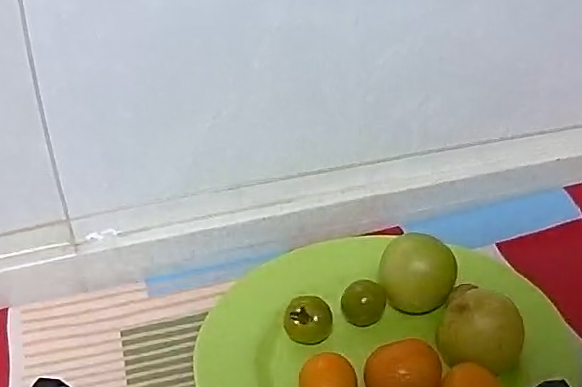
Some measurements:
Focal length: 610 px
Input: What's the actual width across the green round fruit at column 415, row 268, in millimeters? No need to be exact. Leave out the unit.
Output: 48
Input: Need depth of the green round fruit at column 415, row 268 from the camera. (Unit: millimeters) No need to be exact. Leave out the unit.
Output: 367
